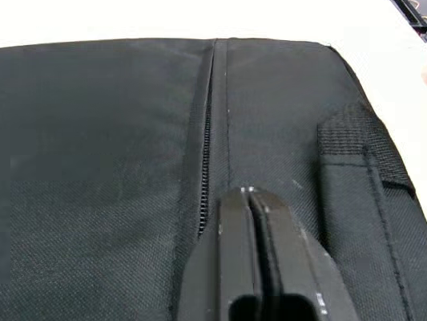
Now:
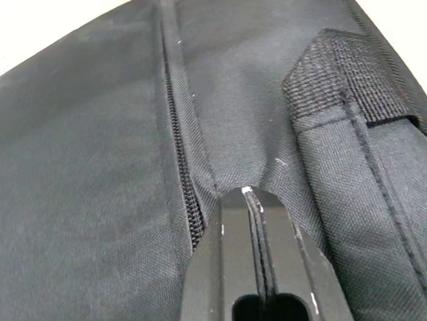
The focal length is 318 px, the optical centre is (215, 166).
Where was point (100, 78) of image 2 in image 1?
[152, 78]
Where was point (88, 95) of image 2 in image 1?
[138, 86]
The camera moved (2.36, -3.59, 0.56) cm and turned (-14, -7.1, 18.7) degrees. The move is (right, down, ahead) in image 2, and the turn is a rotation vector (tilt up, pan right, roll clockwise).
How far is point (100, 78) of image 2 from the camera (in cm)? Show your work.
Same point in image 1: (152, 78)
Lens distortion: small
With the camera's turn undone = (152, 78) rotated by (14, 7.1, -18.7) degrees = (148, 12)
Disparity in y = 12 − 78 = -66 px
Pixels from centre = 12 − 166 = -154 px
Depth = (focal length × move down − pixels from centre × move ahead) / disparity = (318 × (-3.59) − (-154) × 0.56) / (-66) = (-1141.62 − (-86.24)) / (-66) = -1055.38 / (-66) = 16.0 cm
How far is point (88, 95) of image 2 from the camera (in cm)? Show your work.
Same point in image 1: (138, 86)
Lens distortion: small
With the camera's turn undone = (138, 86) rotated by (14, 7.1, -18.7) degrees = (138, 27)
Disparity in y = 27 − 95 = -68 px
Pixels from centre = 27 − 166 = -139 px
Depth = (focal length × move down − pixels from centre × move ahead) / disparity = (318 × (-3.59) − (-139) × 0.56) / (-68) = (-1141.62 − (-77.84)) / (-68) = -1063.78 / (-68) = 15.6 cm
